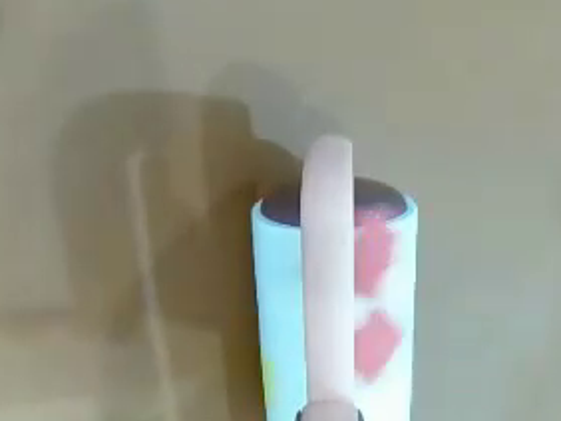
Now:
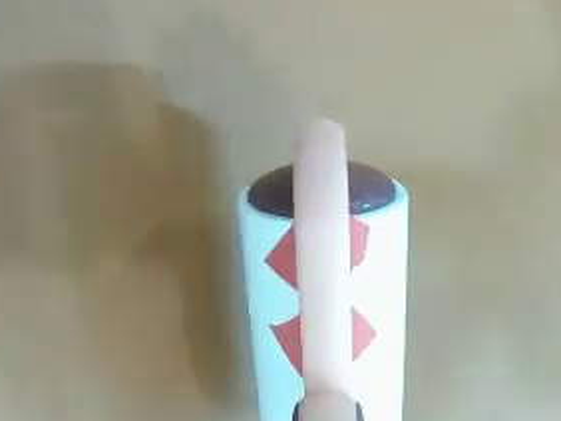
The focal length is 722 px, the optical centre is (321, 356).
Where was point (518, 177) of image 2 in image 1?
out of view
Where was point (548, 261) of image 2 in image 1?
out of view
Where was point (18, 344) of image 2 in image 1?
[417, 257]
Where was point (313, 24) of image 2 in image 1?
out of view
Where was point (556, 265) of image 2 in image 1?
out of view
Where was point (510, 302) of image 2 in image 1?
out of view
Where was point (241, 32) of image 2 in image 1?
[557, 71]
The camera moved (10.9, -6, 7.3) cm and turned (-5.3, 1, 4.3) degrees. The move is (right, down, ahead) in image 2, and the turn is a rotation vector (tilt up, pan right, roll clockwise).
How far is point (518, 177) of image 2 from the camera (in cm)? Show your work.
Match in image 1: out of view, so can't triangulate
Depth ≈ 34.4 cm
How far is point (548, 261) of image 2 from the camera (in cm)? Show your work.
Match in image 1: out of view, so can't triangulate
Depth ≈ 40.1 cm
